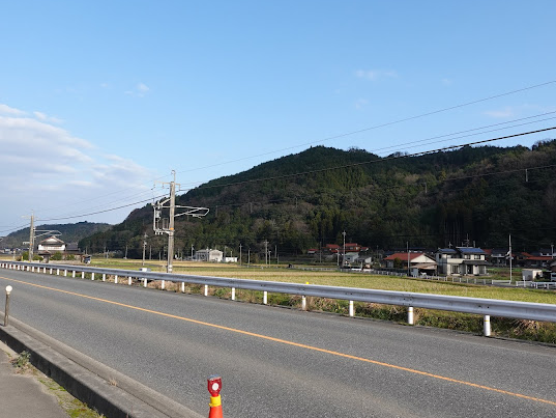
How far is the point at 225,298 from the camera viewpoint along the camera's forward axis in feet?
69.6

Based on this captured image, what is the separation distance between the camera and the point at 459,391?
6.44 meters

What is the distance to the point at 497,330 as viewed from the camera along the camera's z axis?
1266 centimetres

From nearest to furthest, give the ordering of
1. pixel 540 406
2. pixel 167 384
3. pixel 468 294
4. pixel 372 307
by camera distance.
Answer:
pixel 540 406
pixel 167 384
pixel 372 307
pixel 468 294

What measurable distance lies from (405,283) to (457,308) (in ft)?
105

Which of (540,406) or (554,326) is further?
(554,326)

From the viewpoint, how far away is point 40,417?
17.5ft

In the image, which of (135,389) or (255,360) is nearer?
(135,389)

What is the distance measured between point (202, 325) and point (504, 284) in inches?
2222

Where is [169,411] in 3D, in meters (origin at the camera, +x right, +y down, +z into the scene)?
(-1.17, 2.18, 5.35)

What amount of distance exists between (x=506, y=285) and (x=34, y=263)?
54317 mm

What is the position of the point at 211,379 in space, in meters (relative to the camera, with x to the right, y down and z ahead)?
(-0.44, 1.13, 3.31)

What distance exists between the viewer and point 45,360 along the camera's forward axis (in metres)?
7.39

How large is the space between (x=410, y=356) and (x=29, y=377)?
20.2ft

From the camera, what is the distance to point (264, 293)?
18749 millimetres

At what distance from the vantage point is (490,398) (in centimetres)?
611

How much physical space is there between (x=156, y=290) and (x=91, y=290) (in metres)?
3.17

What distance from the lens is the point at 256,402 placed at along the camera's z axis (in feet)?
19.8

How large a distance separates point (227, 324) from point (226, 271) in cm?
6074

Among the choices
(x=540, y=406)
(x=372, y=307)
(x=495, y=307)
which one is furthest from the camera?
(x=372, y=307)

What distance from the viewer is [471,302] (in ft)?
39.0

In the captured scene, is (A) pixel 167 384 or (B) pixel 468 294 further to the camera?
(B) pixel 468 294

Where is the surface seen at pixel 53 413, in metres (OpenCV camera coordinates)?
(-2.49, 2.26, 5.50)
